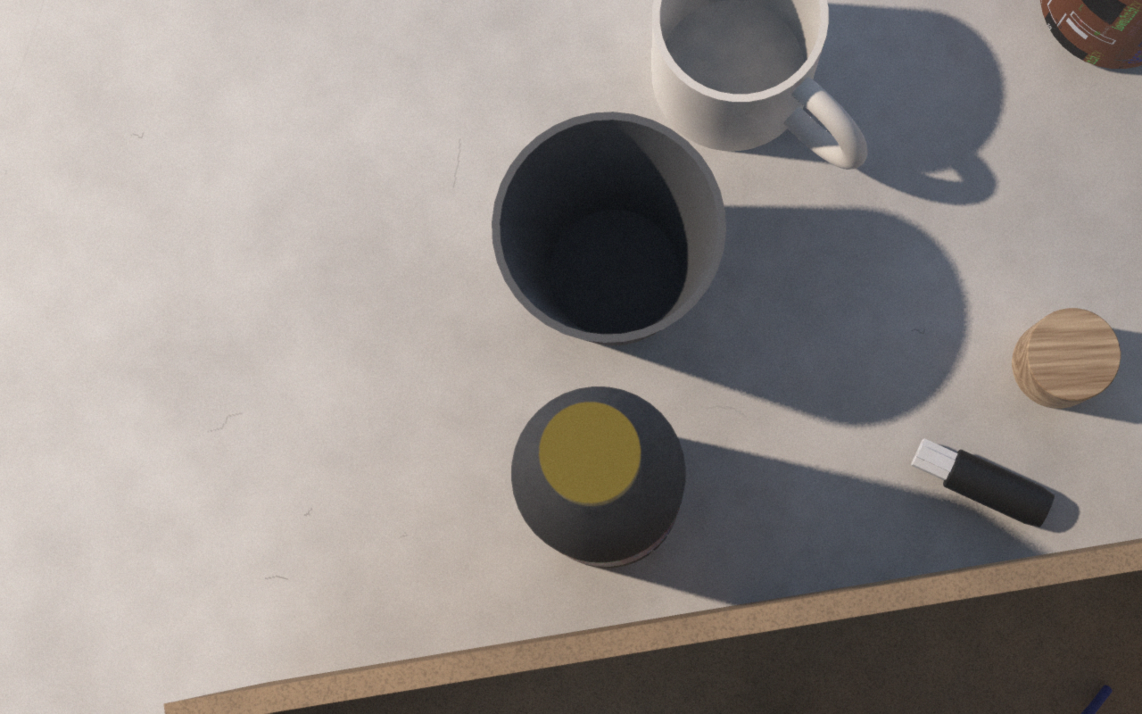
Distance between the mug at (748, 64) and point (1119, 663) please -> roughly 289mm
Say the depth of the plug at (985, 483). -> roughly 779mm
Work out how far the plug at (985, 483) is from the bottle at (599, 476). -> roughly 263mm
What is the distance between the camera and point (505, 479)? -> roughly 802mm
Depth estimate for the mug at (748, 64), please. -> roughly 815mm
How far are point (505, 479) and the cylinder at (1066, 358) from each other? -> roughly 232mm
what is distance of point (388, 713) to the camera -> roughly 789mm
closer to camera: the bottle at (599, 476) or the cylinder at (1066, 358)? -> the bottle
